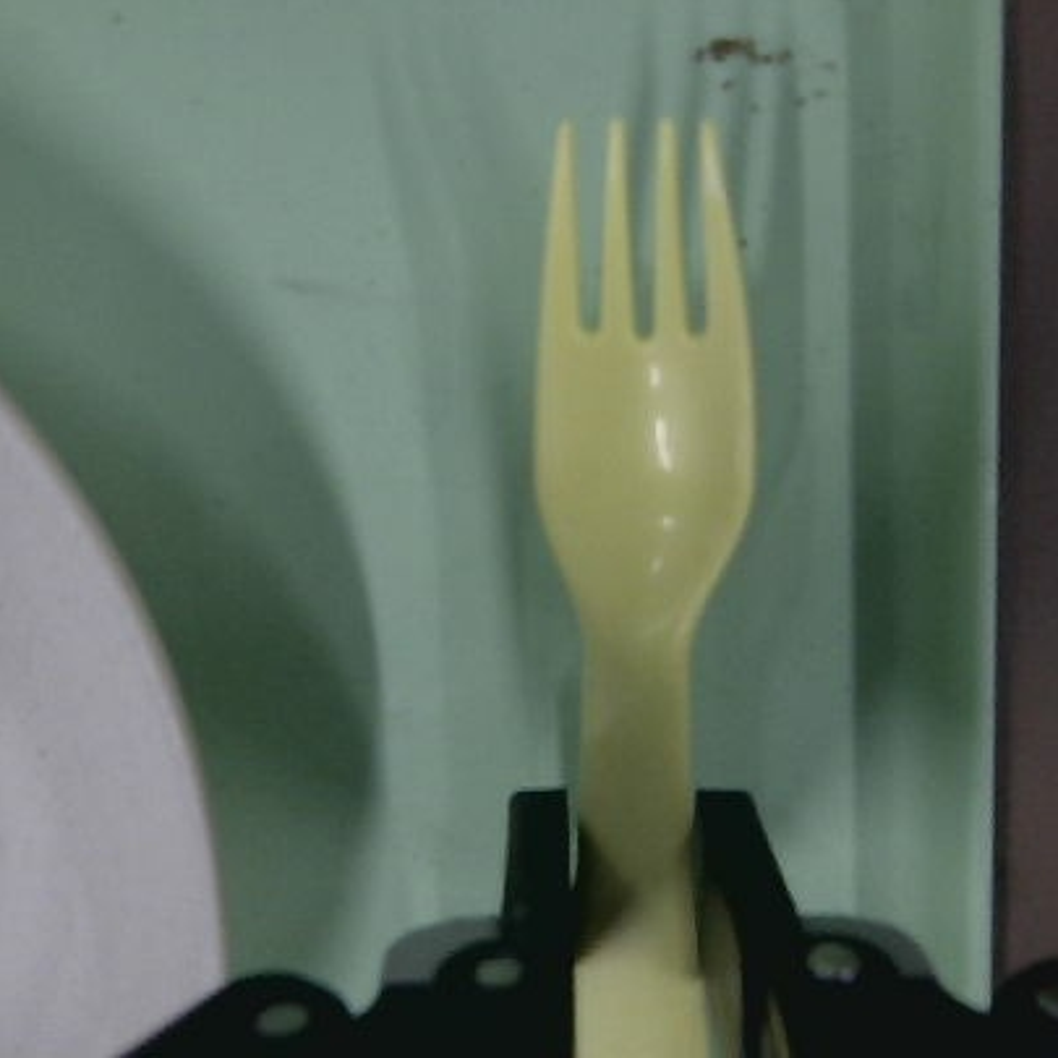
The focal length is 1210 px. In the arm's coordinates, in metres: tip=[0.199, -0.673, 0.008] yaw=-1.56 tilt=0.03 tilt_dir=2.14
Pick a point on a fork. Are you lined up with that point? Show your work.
Fork: at (646, 411)
Where the gripper would land: (635, 876)
Offset right in the image ≈ 0.002 m
Offset up in the image ≈ 0.062 m
Image right, in the arm's axes = (cos(yaw), sin(yaw)) = (cos(-1.56), sin(-1.56)) = (0.011, -1.000)
Image up, in the arm's axes = (-sin(yaw), cos(yaw)) = (1.000, 0.011)
Move = offset right × image right + offset up × image up = 0.002 × (0.011, -1.000) + 0.062 × (1.000, 0.011) = (0.062, -0.001) m
Target = tip + move = (0.199, -0.673) + (0.062, -0.001) = (0.261, -0.674) m
Length of the move = √(0.062² + (-0.001)²) = 0.062 m
Lined up (within 0.02 m)? 0.062 ≥ 0.02, so no
